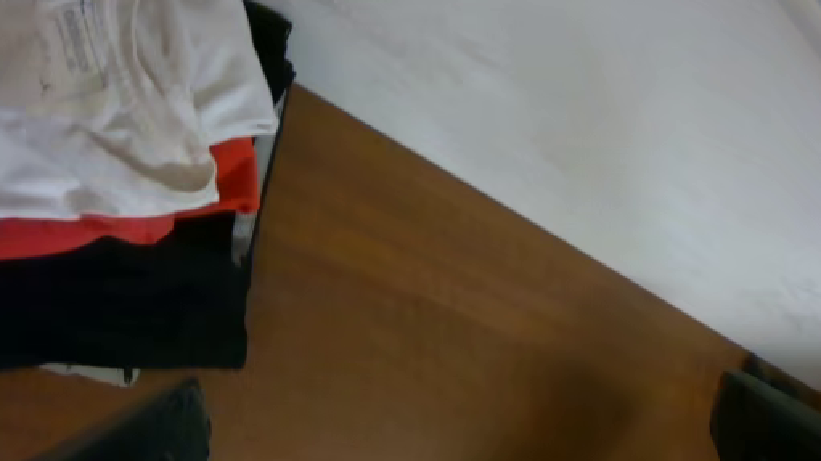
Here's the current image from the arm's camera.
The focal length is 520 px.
Do I correct left or right to get aligned with the white cloth at 106,79?
=> left
Tell me whether the hand should shift up or down, as the wrist camera sees it, to point at the white cloth at 106,79.
=> up
Forward distance along the gripper's pointing direction, fingertips to the white cloth at 106,79? (in centimetres) A rough figure will do. Leave out the unit.
=> 22
